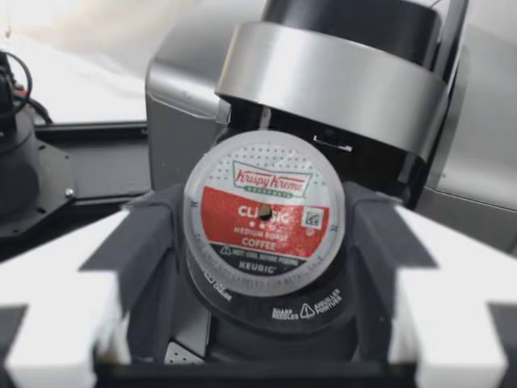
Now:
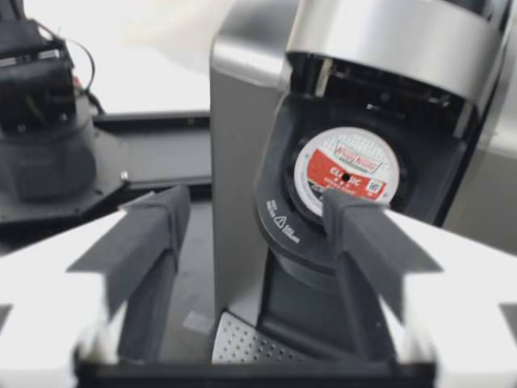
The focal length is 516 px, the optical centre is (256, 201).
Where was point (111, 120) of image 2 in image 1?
[58, 130]
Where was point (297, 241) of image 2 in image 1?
[230, 298]
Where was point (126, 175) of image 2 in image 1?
[71, 191]
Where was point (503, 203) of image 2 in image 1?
hidden
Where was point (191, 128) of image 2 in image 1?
[144, 139]
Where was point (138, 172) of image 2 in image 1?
[85, 188]
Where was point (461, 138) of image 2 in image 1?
[406, 183]
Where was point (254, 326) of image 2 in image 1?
[201, 356]
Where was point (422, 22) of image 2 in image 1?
[359, 72]
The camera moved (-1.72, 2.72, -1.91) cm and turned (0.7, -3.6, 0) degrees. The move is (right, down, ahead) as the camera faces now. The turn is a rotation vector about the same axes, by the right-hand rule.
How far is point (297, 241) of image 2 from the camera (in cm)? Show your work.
Same point in image 1: (230, 298)
Lens distortion: small
With the camera's turn undone = (230, 298) rotated by (-0.7, 3.6, 0) degrees = (262, 304)
Shift in y = 304 - 241 = 63 px
Pixels from centre = 304 - 201 = 103 px
Depth = (focal length × move down - pixels from centre × move ahead) / shift = (516 × 2.72 - 103 × (-1.91)) / 63 = (1403.52 - (-196.73)) / 63 = 1600.25 / 63 = 25.4 cm
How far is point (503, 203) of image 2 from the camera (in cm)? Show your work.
Same point in image 1: hidden, so can't triangulate
Depth by eye ≈ 30.6 cm
